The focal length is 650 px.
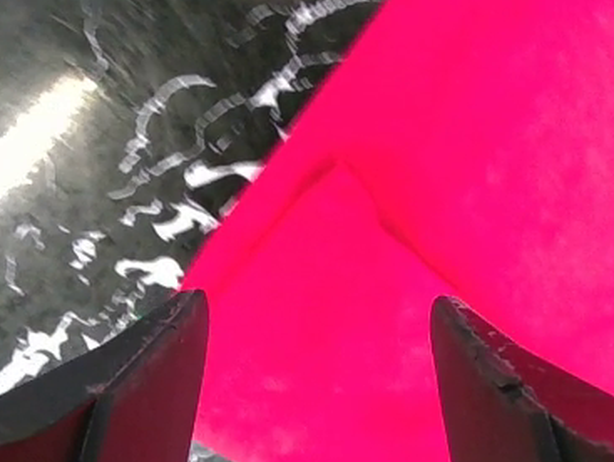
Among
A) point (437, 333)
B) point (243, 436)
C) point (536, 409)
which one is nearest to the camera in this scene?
point (536, 409)

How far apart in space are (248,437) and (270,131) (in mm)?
105

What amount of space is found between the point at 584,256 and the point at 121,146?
17.0 cm

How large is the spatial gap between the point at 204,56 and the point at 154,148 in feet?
0.111

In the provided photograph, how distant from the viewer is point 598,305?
24.5 cm

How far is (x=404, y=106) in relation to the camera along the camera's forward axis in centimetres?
22.2

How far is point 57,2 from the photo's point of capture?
0.661 ft

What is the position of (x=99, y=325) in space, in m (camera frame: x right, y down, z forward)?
(-0.069, 0.032, 0.219)

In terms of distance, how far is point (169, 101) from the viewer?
0.692 ft

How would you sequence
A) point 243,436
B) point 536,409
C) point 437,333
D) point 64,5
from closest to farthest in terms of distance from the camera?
point 536,409, point 437,333, point 64,5, point 243,436

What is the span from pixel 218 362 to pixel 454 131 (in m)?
0.113

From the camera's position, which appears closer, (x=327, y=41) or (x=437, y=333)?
(x=437, y=333)

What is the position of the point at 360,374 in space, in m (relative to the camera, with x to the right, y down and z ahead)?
(0.019, 0.051, 0.231)

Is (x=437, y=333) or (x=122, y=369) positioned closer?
(x=122, y=369)

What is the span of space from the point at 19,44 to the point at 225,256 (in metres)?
0.091

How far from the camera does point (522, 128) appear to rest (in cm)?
23.0

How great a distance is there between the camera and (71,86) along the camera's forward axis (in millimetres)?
206

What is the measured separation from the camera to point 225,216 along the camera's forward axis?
8.63 inches

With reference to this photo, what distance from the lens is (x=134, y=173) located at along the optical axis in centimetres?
21.3

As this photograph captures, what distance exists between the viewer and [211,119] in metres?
0.214

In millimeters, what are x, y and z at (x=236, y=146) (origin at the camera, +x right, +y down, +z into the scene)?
(-23, -28, 216)

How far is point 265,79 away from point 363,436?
128mm

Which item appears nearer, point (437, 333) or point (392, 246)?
point (437, 333)
